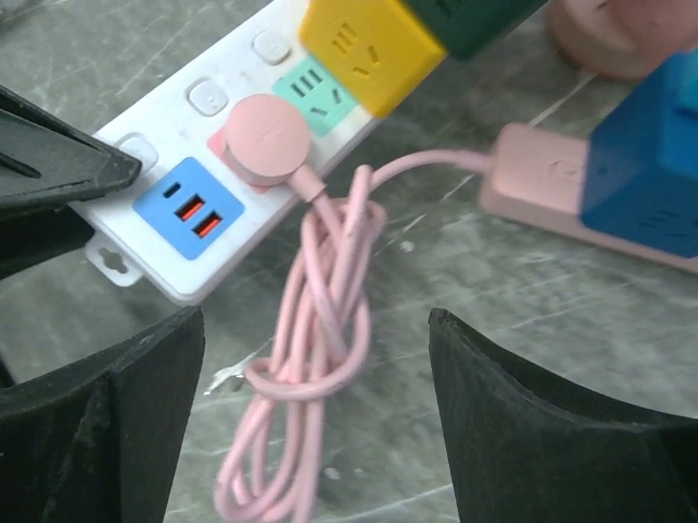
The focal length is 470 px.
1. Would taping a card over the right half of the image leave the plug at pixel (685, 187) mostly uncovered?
No
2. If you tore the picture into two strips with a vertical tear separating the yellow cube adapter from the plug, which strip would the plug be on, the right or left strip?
Right
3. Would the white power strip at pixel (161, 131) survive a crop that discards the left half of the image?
No
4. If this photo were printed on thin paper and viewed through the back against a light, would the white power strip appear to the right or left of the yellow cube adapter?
Right
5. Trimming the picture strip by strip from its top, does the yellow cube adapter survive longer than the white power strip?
No
